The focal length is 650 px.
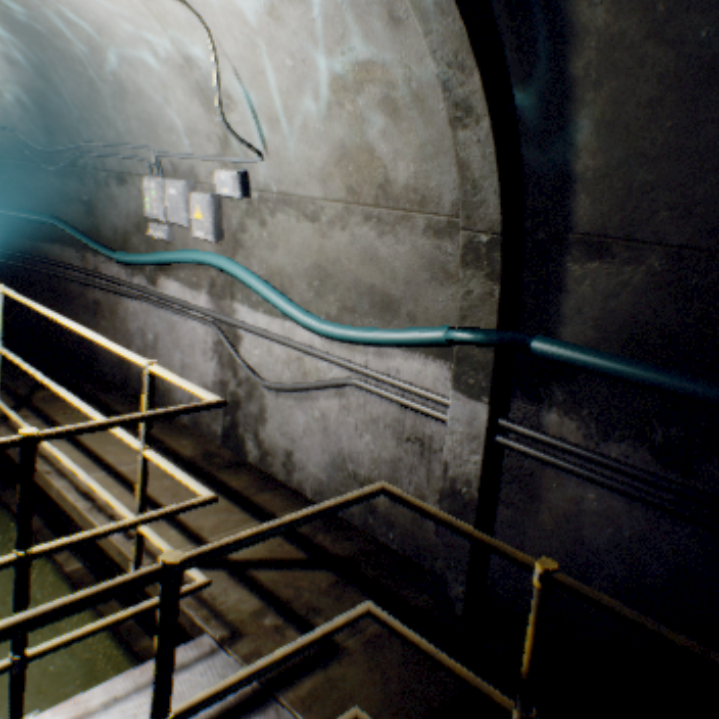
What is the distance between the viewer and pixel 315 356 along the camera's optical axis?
15.6 feet

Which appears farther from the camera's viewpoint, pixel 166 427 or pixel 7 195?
pixel 7 195

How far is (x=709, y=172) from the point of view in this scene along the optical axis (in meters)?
2.65

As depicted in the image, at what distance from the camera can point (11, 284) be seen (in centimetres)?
800

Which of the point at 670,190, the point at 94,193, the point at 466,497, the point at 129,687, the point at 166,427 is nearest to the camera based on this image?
the point at 670,190

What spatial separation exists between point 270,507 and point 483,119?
3.17 meters

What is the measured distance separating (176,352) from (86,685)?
9.06ft

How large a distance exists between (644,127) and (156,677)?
9.00ft

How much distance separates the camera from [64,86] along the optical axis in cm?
624

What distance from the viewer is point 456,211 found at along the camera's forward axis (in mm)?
3707

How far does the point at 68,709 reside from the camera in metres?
3.08

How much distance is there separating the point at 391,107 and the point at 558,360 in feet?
5.62

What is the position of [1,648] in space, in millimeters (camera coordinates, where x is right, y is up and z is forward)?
(-2416, -1914, 4792)

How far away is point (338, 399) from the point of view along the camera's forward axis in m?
4.78

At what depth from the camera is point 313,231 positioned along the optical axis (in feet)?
15.3

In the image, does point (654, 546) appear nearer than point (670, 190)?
No

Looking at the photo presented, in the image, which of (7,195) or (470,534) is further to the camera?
(7,195)

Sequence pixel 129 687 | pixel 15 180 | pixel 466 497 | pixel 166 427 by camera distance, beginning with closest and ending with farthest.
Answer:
1. pixel 129 687
2. pixel 466 497
3. pixel 166 427
4. pixel 15 180

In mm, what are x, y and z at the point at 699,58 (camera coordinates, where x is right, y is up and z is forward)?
(1336, 1182, 2393)

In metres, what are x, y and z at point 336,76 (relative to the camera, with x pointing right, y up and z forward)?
(-0.14, 1.72, 3.77)

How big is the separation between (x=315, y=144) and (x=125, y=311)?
347 centimetres

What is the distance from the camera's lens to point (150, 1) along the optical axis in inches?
168

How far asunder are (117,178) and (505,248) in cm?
469
